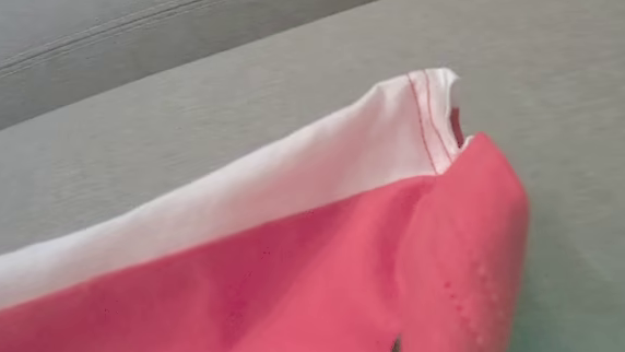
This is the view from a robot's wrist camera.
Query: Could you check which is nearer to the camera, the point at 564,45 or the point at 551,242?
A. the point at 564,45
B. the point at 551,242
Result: B. the point at 551,242
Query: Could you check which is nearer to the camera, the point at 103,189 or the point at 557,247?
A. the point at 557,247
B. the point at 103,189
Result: A. the point at 557,247
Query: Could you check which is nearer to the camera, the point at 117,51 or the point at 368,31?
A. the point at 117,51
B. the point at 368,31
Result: B. the point at 368,31
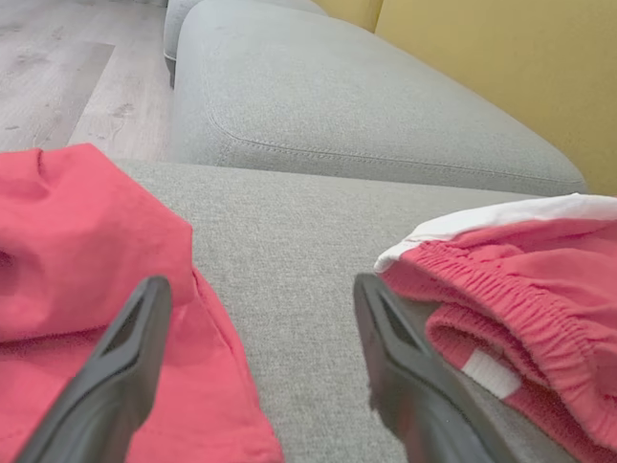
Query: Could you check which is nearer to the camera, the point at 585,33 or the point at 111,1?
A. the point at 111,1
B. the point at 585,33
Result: B. the point at 585,33
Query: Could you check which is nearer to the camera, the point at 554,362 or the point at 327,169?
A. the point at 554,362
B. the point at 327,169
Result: A. the point at 554,362
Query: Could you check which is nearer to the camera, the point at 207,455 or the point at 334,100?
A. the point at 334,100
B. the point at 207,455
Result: B. the point at 207,455
